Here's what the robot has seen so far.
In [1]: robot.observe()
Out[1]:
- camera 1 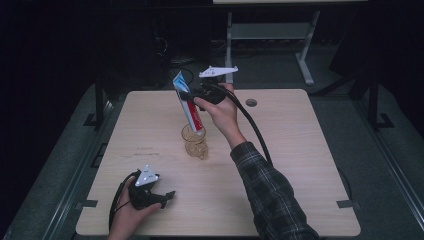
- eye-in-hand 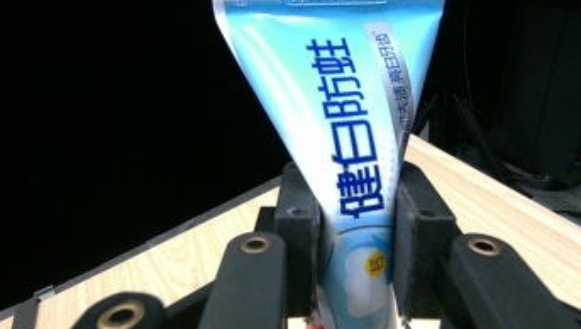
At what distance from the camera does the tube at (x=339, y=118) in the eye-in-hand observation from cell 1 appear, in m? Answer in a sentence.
That's 0.082 m.
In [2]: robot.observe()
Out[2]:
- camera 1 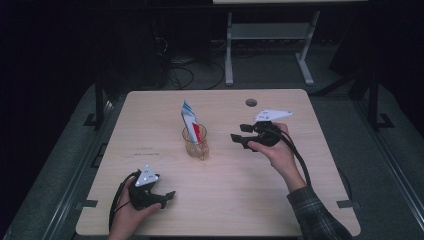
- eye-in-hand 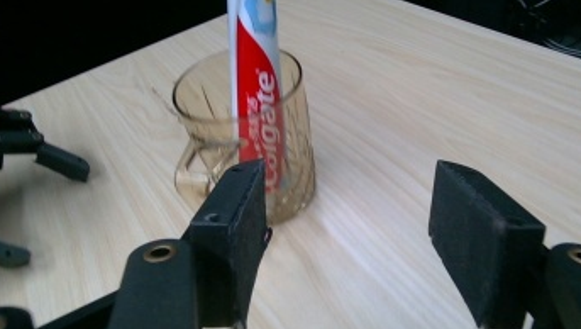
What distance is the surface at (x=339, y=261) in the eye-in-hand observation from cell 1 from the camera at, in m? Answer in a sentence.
That's 0.084 m.
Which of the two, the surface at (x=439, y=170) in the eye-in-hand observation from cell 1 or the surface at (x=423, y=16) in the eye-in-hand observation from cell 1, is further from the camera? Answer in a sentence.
The surface at (x=439, y=170) in the eye-in-hand observation from cell 1 is the farther one.
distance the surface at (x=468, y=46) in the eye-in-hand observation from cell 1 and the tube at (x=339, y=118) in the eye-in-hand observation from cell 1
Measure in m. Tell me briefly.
Around 1.373 m.
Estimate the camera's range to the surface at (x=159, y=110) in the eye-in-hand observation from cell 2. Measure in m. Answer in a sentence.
Its depth is about 0.391 m.
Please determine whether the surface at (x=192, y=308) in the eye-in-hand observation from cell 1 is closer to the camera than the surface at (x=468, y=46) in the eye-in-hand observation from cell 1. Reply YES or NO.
YES
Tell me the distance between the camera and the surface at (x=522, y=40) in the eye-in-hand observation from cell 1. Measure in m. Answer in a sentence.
That's 1.090 m.
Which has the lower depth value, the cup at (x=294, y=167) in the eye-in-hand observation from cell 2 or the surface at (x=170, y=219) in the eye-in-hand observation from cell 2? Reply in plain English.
Should be the cup at (x=294, y=167) in the eye-in-hand observation from cell 2.
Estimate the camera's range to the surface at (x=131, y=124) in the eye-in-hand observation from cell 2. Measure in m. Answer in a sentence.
I'd estimate 0.383 m.
